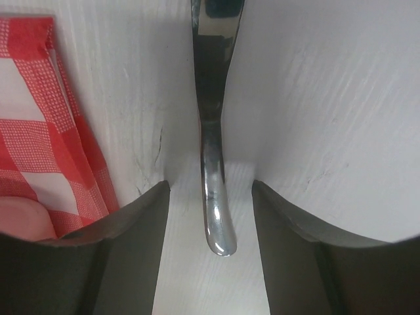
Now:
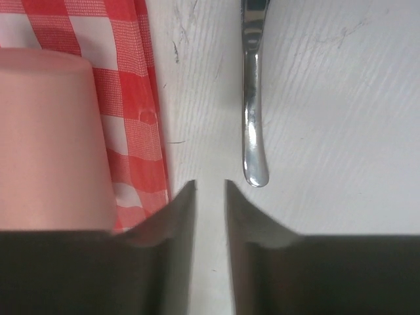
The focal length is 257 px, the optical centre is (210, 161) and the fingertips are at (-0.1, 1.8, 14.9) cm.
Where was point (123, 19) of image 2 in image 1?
[80, 182]
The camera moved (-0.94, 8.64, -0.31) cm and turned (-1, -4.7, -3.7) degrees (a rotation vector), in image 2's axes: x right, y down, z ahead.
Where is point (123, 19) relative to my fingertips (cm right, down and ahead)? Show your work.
In image 1: (80, 182)
Lens distortion: small
With the camera's turn undone = (80, 182) rotated by (1, 4.7, 3.7) degrees = (105, 169)
Parallax in y = 169 − 19 = 150 px
Pixels from centre = 169 − 161 = 8 px
Depth = (focal length × move down − pixels from centre × move ahead) ÷ parallax = (257 × 8.64 − 8 × (-0.31)) ÷ 150 = (2220.48 − (-2.48)) ÷ 150 = 2222.96 ÷ 150 = 14.8 cm
Right of the camera ≈ -5.1 cm
Down from the camera ≈ -8.3 cm
Offset = (right, down, depth) − fingertips = (-5.1, -8.3, 14.8) − (-0.1, 1.8, 14.9) = (-5.0, -10.1, -0.1) cm
Is that point where the fingertips would close? no
